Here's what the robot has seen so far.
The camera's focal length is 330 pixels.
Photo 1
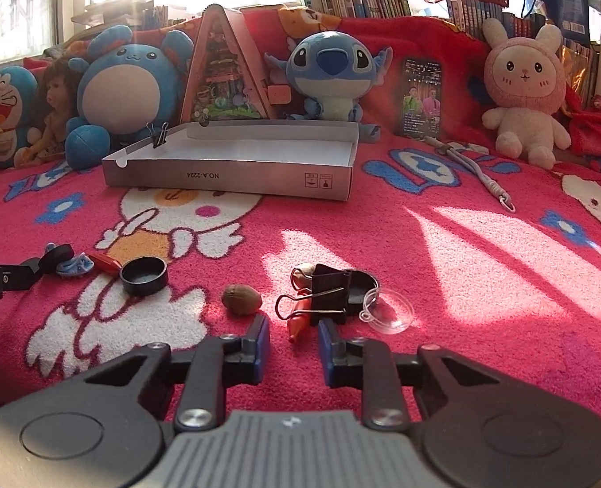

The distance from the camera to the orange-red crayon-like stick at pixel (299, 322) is seventeen centimetres.
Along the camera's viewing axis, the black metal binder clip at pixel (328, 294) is seventeen centimetres out.
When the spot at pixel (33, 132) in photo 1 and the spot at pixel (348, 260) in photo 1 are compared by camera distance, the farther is the spot at pixel (33, 132) in photo 1.
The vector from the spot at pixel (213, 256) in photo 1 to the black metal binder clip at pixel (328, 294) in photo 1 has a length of ten centimetres.
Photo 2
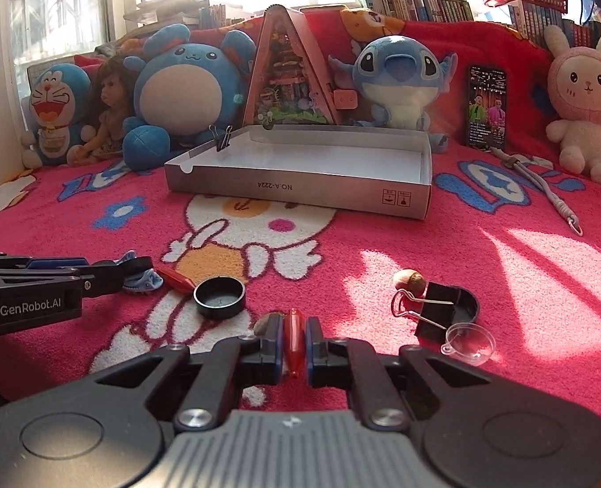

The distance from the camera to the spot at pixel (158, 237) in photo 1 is twenty-six centimetres.
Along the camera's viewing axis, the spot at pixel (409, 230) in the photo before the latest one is twenty-seven centimetres out.
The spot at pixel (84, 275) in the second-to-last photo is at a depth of twenty-one centimetres.
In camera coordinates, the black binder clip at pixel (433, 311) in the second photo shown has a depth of seventeen centimetres.
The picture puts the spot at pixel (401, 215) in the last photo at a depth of thirty centimetres.
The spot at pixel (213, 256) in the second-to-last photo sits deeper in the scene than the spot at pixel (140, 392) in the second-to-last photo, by seventeen centimetres.
